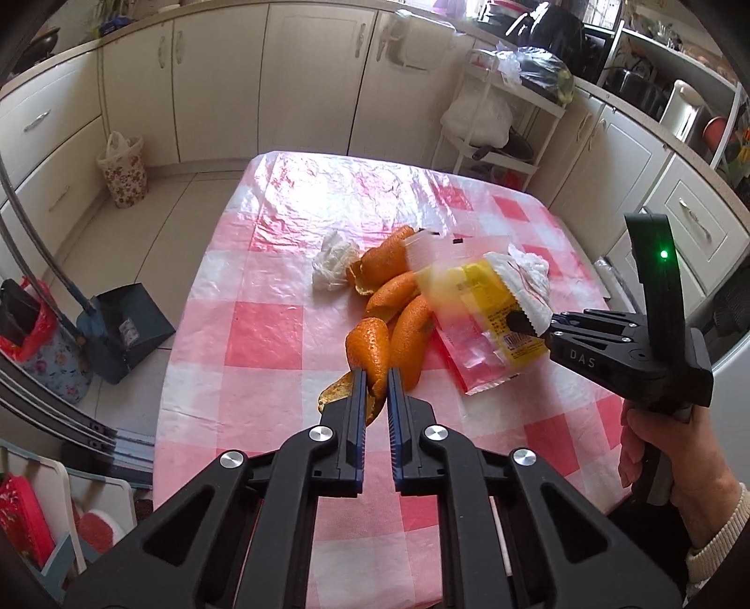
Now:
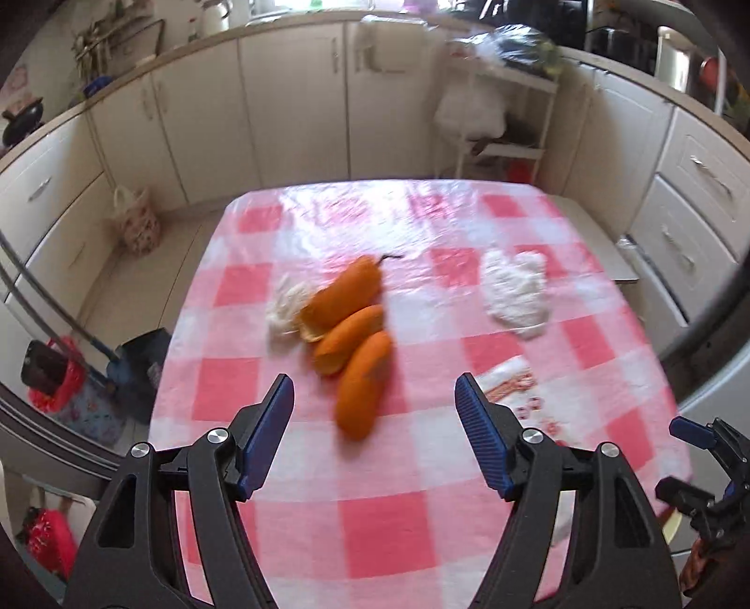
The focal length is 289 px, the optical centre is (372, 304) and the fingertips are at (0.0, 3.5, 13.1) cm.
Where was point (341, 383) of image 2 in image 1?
[394, 334]
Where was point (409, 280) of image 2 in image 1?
[442, 256]
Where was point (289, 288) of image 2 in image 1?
[335, 243]
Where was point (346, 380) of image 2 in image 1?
[399, 332]
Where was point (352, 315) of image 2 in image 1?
[398, 276]
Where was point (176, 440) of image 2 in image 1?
[204, 392]
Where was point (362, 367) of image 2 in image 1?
[415, 322]
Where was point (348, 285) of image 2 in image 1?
[396, 248]
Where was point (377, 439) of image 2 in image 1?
[425, 390]
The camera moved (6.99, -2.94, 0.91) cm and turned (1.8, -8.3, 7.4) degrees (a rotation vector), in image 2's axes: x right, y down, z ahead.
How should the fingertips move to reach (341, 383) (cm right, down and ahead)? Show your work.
Same point in image 1: (394, 334)
Lens distortion: small
With the camera's turn undone = (394, 334) rotated by (-1.8, 8.3, -7.4) degrees = (441, 338)
Parallax in x = 441 − 341 = 100 px
Pixels from centre = 441 − 372 = 69 px
Depth = (focal length × move right − pixels from centre × move ahead) ÷ parallax = (289 × 6.99 − 69 × 0.91) ÷ 100 = (2020.11 − 62.79) ÷ 100 = 1957.32 ÷ 100 = 19.6 cm
Right of the camera ≈ -2.2 cm
Down from the camera ≈ 5.5 cm
Offset = (right, down, depth) − fingertips = (-2.2, 5.5, 19.6) − (0.0, 3.5, 13.1) = (-2.2, 2.0, 6.5) cm
Would closing now pinch that exact spot? no
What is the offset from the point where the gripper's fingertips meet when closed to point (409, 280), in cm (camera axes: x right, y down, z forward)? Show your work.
Same point in image 1: (442, 256)
Lens distortion: small
With the camera's turn undone = (442, 256) rotated by (-1.8, 8.3, -7.4) degrees = (481, 252)
Parallax in x = 481 − 409 = 72 px
Pixels from centre = 481 − 372 = 109 px
Depth = (focal length × move right − pixels from centre × move ahead) ÷ parallax = (289 × 6.99 − 109 × 0.91) ÷ 72 = (2020.11 − 99.19) ÷ 72 = 1920.92 ÷ 72 = 26.7 cm
Right of the camera = (x − centre x) × depth ÷ focal length = (409 − 372) × 26.7 ÷ 289 = 3.4 cm
Down from the camera = (y − centre y) × depth ÷ focal length = (280 − 304) × 26.7 ÷ 289 = -2.2 cm
Offset = (right, down, depth) − fingertips = (3.4, -2.2, 26.7) − (0.0, 3.5, 13.1) = (3.4, -5.7, 13.6) cm
Would closing now pinch that exact spot? no
